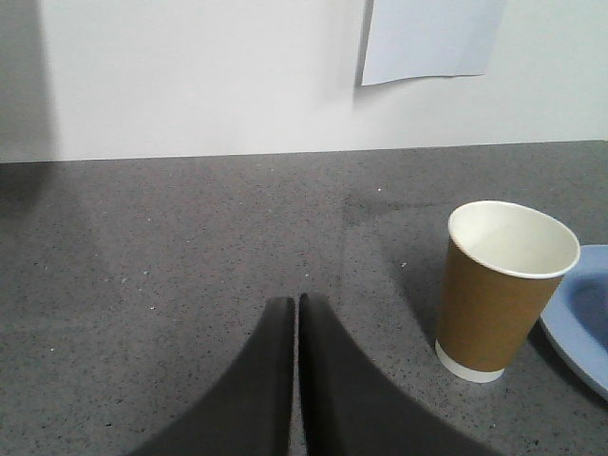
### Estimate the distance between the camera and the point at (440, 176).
around 671mm

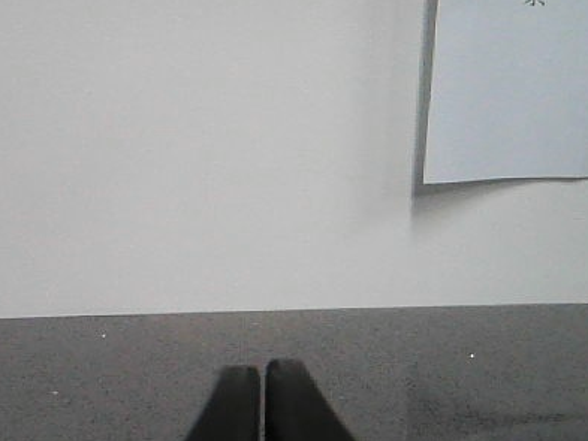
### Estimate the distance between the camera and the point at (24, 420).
around 441mm

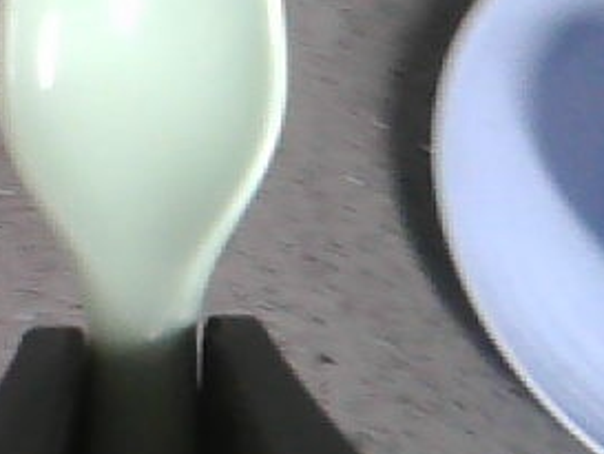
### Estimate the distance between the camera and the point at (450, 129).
around 372mm

